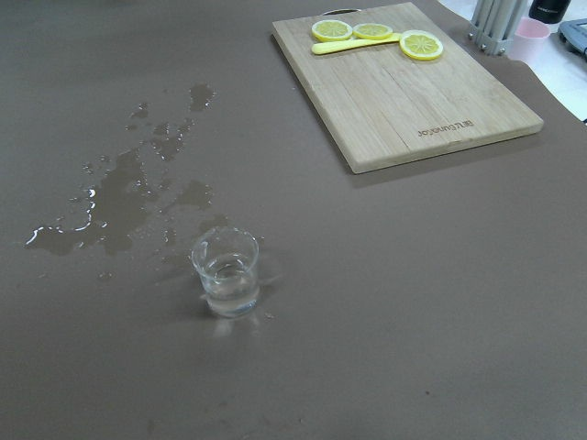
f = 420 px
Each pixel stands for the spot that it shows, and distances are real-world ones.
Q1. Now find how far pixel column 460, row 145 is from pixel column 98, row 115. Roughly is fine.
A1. I'd say 431 millimetres.

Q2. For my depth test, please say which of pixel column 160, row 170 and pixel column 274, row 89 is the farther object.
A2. Pixel column 274, row 89, it's more distant.

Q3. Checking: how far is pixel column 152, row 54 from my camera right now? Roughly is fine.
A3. About 615 millimetres.

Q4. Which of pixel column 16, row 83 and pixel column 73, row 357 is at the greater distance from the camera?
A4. Pixel column 16, row 83 lies farther out.

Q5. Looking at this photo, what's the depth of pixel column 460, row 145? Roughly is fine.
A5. 473 millimetres, roughly.

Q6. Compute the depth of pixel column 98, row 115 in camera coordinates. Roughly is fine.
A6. Depth: 521 millimetres.

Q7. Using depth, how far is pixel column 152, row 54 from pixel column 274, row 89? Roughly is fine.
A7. The distance is about 200 millimetres.

